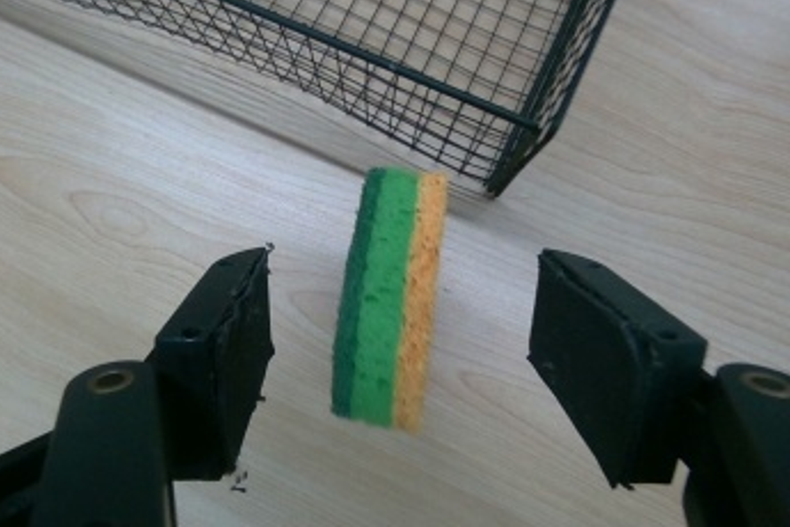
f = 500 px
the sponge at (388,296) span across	0.026 metres
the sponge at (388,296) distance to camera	0.142 metres
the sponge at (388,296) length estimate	0.077 metres
